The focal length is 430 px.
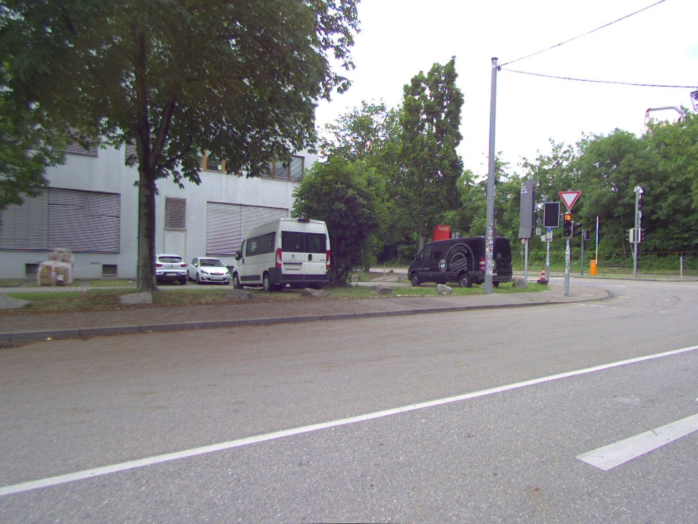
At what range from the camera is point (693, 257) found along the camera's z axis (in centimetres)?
3516

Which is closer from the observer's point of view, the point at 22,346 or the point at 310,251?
the point at 22,346

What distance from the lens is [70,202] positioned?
24.8m

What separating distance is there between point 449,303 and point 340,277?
282 inches

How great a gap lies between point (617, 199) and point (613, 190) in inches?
279

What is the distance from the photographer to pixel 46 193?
24.1 m

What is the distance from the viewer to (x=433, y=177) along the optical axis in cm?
2649

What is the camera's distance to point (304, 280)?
14.6m

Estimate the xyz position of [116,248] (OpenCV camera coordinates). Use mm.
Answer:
(-13971, -761, 25966)

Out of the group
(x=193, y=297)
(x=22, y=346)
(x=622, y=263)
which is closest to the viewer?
(x=22, y=346)

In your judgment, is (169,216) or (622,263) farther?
(622,263)

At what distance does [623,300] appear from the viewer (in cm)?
1526

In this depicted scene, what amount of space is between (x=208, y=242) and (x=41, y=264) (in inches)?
393

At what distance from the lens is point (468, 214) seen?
209ft

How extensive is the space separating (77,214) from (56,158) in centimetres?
459

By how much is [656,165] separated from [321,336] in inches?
1520

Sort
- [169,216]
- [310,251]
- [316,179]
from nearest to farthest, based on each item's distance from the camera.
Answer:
[310,251]
[316,179]
[169,216]

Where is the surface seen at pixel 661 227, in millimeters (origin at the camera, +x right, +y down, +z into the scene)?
(27514, -2940, 37525)

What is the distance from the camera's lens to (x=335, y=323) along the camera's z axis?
9.69 metres

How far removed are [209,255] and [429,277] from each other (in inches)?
516

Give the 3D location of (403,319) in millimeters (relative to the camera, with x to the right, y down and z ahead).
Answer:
(1312, 1349, 10367)

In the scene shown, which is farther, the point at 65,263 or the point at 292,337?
the point at 65,263

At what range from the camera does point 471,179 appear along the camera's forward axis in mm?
64494
